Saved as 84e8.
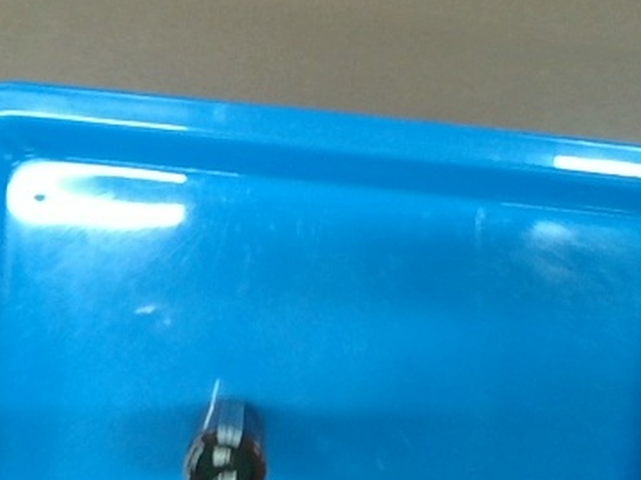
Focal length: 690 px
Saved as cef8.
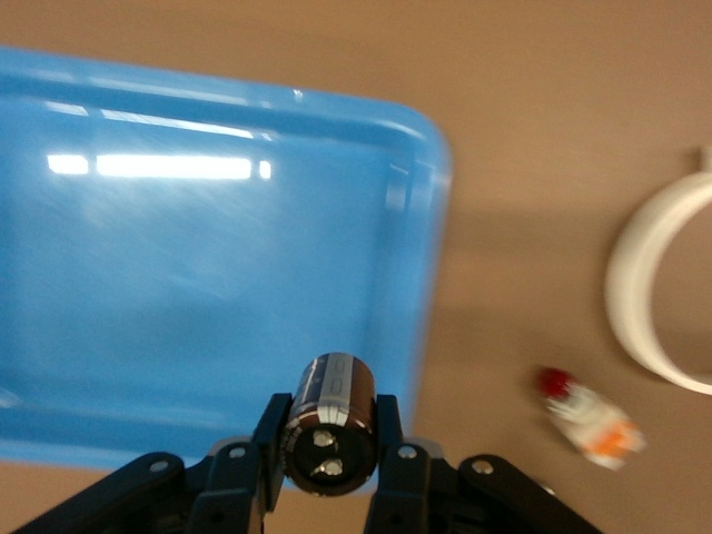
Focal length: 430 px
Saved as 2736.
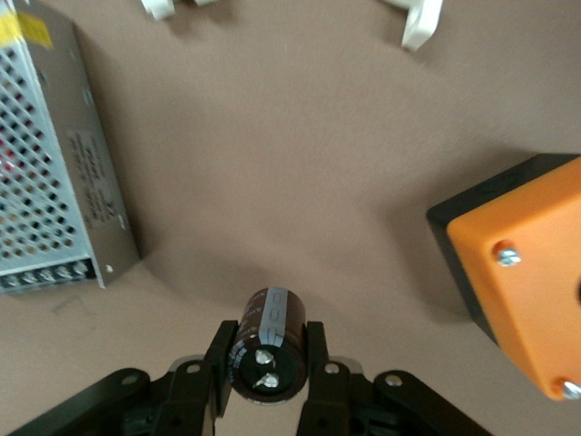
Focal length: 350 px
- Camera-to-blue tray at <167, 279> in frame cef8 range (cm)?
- around 30.1 centimetres
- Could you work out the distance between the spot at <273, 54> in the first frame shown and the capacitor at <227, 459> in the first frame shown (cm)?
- around 16.1 centimetres
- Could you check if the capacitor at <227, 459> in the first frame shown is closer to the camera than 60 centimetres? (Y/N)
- Y
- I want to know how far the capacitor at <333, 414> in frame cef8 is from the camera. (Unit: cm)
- around 12.6 centimetres
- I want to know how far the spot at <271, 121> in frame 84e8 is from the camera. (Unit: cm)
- around 25.2 centimetres
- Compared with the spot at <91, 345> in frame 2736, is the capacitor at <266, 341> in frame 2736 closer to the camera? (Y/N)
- Y
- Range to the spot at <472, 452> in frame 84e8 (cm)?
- around 29.6 centimetres
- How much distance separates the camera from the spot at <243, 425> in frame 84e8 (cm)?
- around 25.6 centimetres
